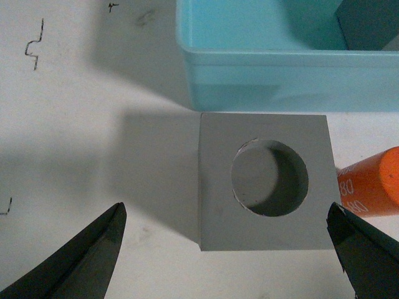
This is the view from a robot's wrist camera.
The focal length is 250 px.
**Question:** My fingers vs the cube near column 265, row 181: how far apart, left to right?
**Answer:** Should be 3.6 cm right.

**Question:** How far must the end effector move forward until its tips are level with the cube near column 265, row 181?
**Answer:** About 6.0 cm.

